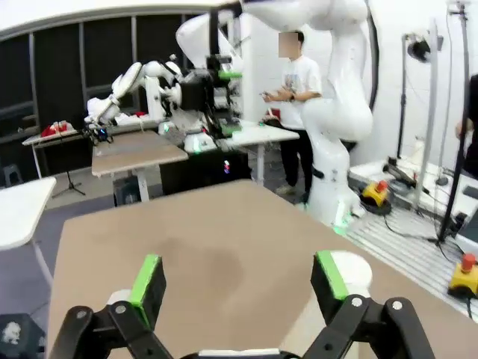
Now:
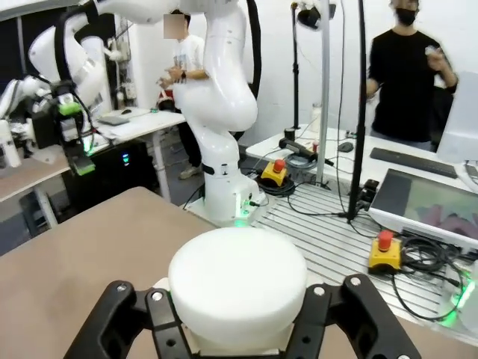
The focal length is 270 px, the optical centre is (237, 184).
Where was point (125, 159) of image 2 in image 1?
[227, 166]
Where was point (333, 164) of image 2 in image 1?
[429, 192]
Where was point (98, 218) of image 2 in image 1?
[209, 197]
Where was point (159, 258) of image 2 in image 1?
[266, 237]
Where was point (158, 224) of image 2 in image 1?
[268, 211]
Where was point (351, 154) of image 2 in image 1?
[446, 188]
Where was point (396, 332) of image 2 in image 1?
on the gripper
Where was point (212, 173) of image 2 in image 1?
[322, 177]
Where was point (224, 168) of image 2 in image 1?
[333, 175]
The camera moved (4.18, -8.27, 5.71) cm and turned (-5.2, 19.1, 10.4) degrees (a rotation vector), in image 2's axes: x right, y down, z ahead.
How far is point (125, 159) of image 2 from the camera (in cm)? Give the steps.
Match in image 1: (227, 166)
Lens distortion: too large to triangulate
Estimated depth ~ 238.8 cm
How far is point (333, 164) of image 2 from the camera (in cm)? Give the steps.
Match in image 1: (429, 192)
Lens distortion: too large to triangulate
Estimated depth ~ 100.1 cm
